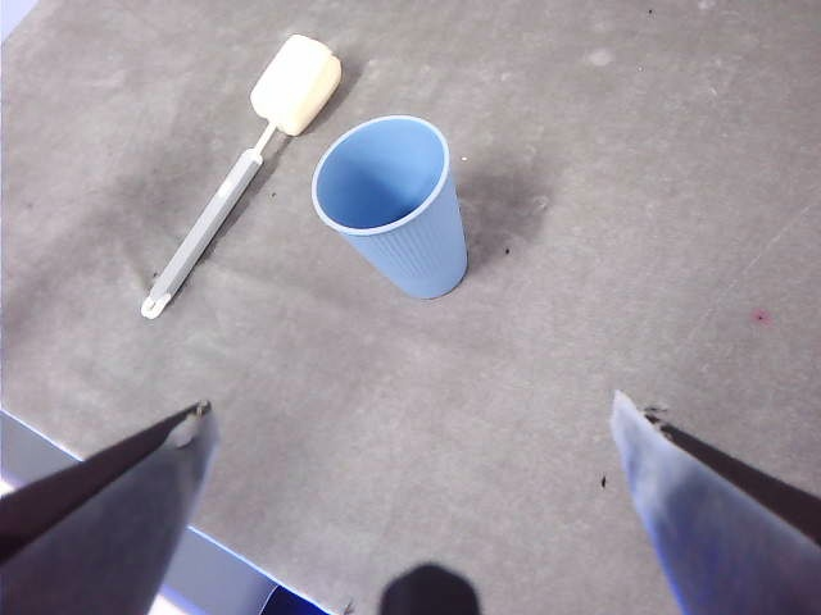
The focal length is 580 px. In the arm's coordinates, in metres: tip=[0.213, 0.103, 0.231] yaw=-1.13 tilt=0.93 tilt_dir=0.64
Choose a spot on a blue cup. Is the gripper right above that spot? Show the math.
Blue cup: at (382, 191)
Spot straight below the gripper: (518, 553)
Offset right in the image ≈ -0.066 m
Offset up in the image ≈ 0.216 m
Image right, in the arm's axes = (cos(yaw), sin(yaw)) = (cos(-1.13), sin(-1.13)) = (0.427, -0.904)
Image up, in the arm's axes = (-sin(yaw), cos(yaw)) = (0.904, 0.427)
Move = offset right × image right + offset up × image up = -0.066 × (0.427, -0.904) + 0.216 × (0.904, 0.427) = (0.167, 0.152) m
New position = tip + move = (0.213, 0.103) + (0.167, 0.152) = (0.380, 0.255) m
Length of the move = √(0.167² + 0.152²) = 0.226 m
Lined up (within 0.02 m)? 0.226 ≥ 0.02, so no
